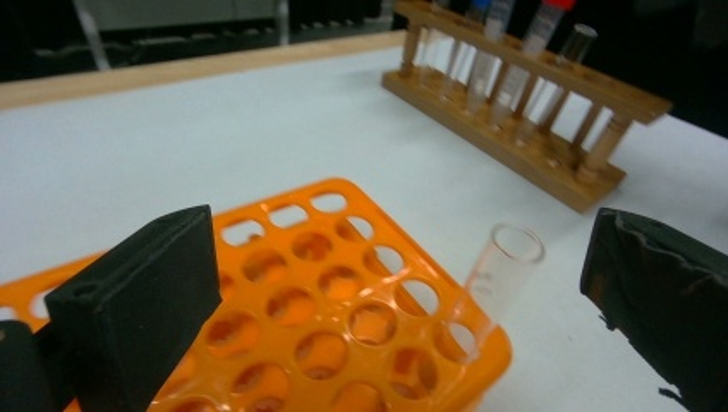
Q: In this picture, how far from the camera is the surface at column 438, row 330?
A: Somewhere near 142 mm.
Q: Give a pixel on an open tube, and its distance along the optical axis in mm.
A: column 502, row 277, 103 mm
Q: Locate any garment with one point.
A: I'd need a view that shows the garment, and this one doesn't.
